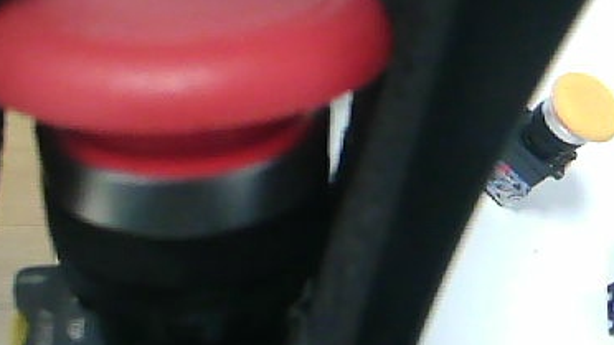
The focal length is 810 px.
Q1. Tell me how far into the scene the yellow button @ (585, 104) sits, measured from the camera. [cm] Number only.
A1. 39.7

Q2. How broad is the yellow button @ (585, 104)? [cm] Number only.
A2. 3.7

